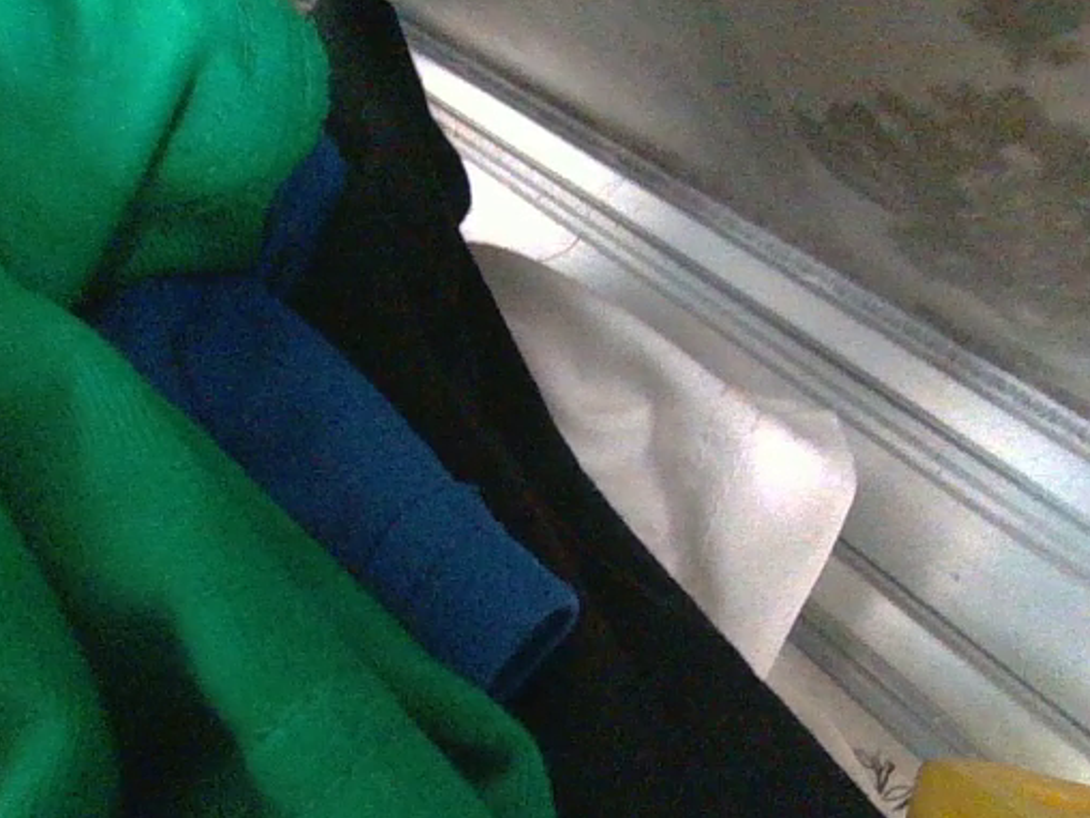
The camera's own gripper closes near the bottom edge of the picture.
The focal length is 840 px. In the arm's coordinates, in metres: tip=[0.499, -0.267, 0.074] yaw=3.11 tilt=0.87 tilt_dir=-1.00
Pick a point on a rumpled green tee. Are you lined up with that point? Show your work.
Rumpled green tee: at (48, 509)
Spot straight below the gripper: (493, 806)
Error right in the picture ≈ -0.010 m
Error up in the picture ≈ 0.027 m
Picture right, in the arm's axes = (cos(yaw), sin(yaw)) = (cos(3.11), sin(3.11)) = (-1.000, 0.032)
Picture up, in the arm's axes = (-sin(yaw), cos(yaw)) = (-0.032, -1.000)
Move = error right * picture right + error up * picture up = -0.010 * (-1.000, 0.032) + 0.027 * (-0.032, -1.000) = (0.009, -0.027) m
Target = tip + move = (0.499, -0.267) + (0.009, -0.027) = (0.508, -0.294) m
Length of the move = sqrt(0.009^2 + (-0.027)^2) = 0.028 m
Lined up (within 0.02 m)? 0.028 >= 0.02, so no
